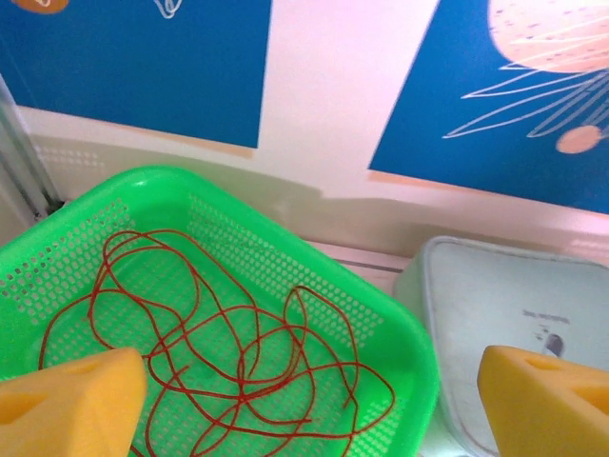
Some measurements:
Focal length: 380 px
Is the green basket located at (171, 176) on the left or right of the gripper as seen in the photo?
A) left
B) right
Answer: A)
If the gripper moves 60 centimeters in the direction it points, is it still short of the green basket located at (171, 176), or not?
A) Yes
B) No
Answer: B)
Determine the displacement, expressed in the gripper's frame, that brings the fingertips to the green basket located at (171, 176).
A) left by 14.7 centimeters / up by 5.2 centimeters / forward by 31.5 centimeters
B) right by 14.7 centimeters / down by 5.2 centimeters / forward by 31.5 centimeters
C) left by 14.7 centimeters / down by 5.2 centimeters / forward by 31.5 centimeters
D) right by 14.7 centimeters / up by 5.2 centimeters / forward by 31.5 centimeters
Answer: C)
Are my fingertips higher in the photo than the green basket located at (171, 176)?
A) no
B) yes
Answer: A)
